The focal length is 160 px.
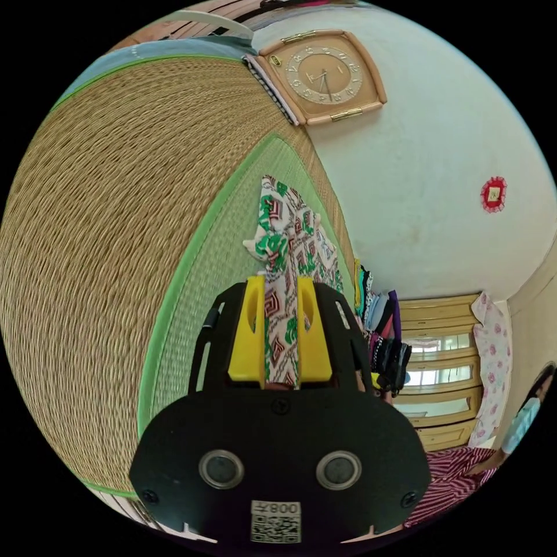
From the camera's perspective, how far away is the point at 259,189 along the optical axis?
0.893 ft

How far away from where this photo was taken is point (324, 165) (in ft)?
2.088

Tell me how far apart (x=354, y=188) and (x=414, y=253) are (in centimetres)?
74.2

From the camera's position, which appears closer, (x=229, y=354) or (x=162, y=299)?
(x=229, y=354)

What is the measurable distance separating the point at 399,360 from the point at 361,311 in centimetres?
55.7

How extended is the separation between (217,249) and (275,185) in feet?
0.681

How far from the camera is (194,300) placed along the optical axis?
0.162m

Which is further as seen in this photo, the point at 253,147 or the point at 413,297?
the point at 413,297

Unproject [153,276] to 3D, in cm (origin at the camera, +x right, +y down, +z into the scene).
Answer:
(-12.3, -0.8, 12.7)

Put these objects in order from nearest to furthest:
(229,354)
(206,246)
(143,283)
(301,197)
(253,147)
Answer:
(229,354) < (143,283) < (206,246) < (253,147) < (301,197)

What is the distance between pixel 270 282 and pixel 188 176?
202 millimetres

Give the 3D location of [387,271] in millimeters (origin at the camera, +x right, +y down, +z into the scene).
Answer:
(946, -118, 1285)

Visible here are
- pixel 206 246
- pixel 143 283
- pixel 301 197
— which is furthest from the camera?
pixel 301 197

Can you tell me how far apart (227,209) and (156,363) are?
0.682 feet

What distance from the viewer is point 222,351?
0.070m

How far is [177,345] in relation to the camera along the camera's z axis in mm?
138

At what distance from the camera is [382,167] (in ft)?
1.798

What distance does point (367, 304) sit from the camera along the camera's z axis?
1.135m

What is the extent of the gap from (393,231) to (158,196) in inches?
46.05

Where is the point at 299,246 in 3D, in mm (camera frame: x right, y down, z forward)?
(42, -92, 388)

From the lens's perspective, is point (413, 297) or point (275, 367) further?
point (413, 297)

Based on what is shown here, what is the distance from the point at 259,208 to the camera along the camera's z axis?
0.880 feet

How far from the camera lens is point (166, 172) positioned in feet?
0.429
